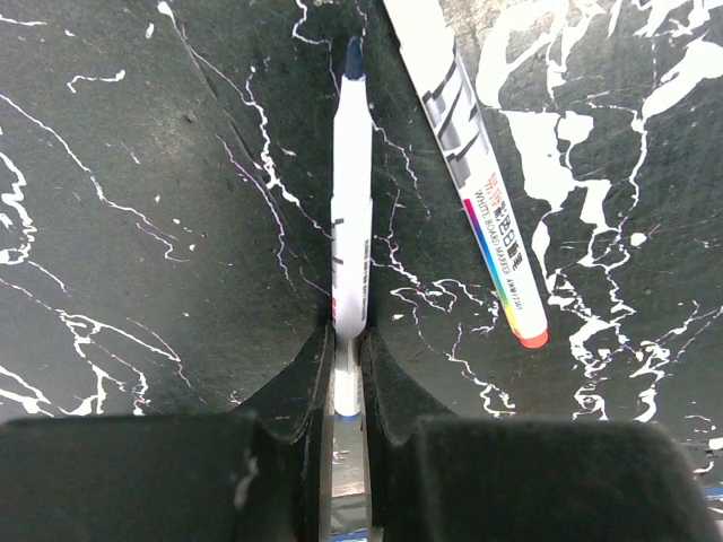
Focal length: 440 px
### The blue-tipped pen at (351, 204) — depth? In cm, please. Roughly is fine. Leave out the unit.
11

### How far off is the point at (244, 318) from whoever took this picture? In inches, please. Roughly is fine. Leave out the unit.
6

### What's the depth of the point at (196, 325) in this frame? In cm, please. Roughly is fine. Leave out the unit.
15

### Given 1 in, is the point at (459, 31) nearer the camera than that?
Nope

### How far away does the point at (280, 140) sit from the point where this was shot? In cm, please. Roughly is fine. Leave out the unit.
10

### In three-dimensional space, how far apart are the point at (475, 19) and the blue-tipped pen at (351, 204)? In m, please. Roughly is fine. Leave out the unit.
0.05

